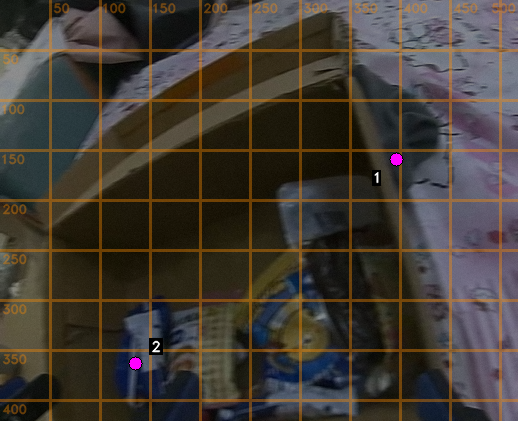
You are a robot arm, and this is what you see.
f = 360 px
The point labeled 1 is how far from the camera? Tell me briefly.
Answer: The camera is separated from the point labeled 1 by 27.0 centimeters.
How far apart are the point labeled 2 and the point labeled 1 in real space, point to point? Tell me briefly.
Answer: The point labeled 1 lies at a distance from the point labeled 2 of about 26.9 centimeters.
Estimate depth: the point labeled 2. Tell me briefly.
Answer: The point labeled 2 appears at a camera distance of 27.0 centimeters.
